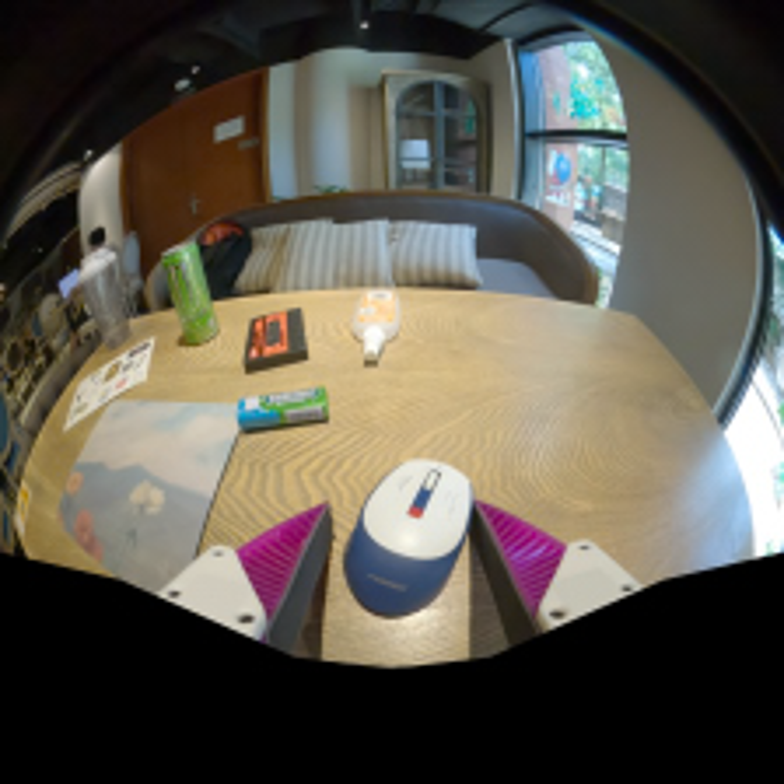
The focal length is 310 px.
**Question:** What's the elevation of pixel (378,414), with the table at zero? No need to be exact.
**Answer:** 0 centimetres

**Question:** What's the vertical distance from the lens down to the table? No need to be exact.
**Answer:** 20 centimetres

